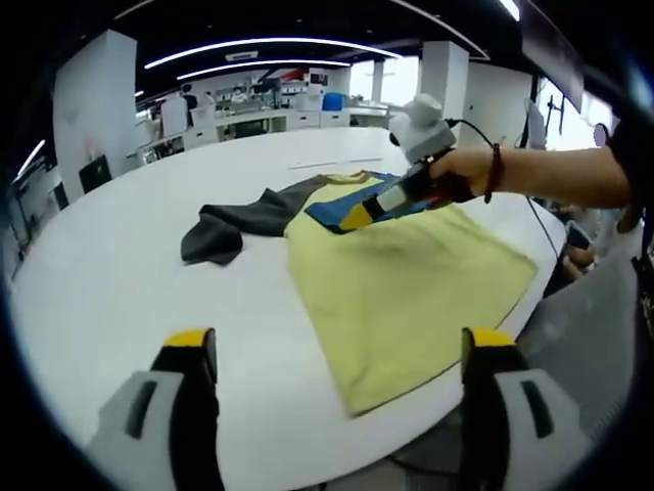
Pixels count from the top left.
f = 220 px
What's the distance between the yellow garment at (409,286) and the red wristband at (495,169)?
6.7 in
What is the depth value of the point at (278,69)?
190.6 in
Based on this photo, what's the distance between the point at (291,374) and the point at (278,69)?
287.8 in
How much distance separates the camera from the red wristband at (495,169)?
7.1 in
